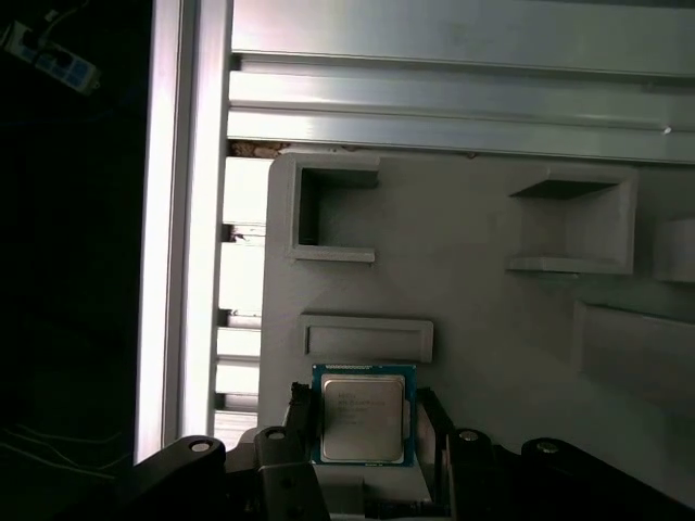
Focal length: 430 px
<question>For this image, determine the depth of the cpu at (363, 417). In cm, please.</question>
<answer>15.4</answer>
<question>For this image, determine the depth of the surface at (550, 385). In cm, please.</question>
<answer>19.5</answer>
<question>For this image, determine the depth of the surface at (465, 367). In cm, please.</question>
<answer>19.5</answer>
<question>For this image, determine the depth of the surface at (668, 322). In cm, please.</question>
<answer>14.0</answer>
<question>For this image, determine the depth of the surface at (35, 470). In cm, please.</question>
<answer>107.3</answer>
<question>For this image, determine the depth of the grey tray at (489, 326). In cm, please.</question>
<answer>19.4</answer>
